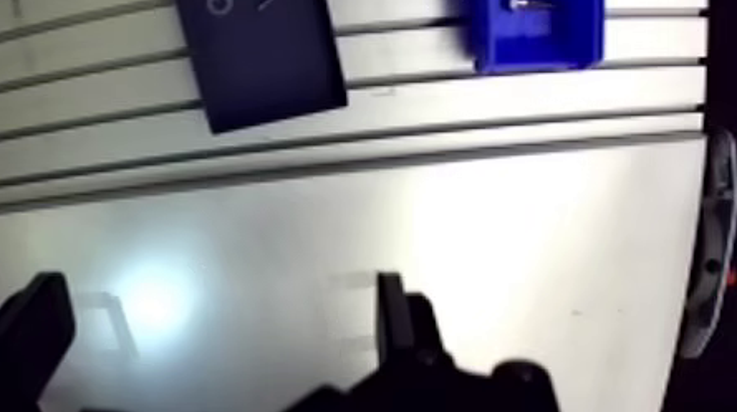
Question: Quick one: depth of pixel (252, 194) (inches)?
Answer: 23.5

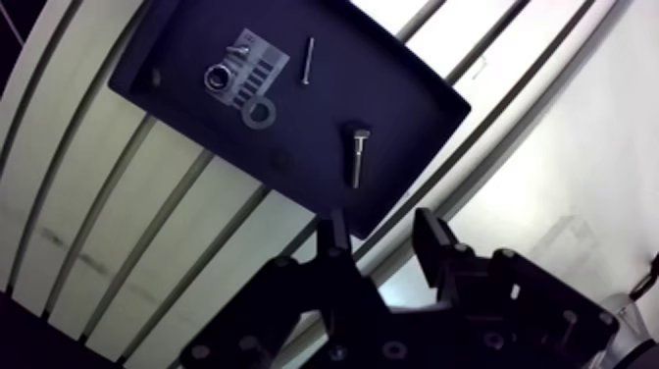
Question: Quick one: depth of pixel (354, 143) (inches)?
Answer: 10.2

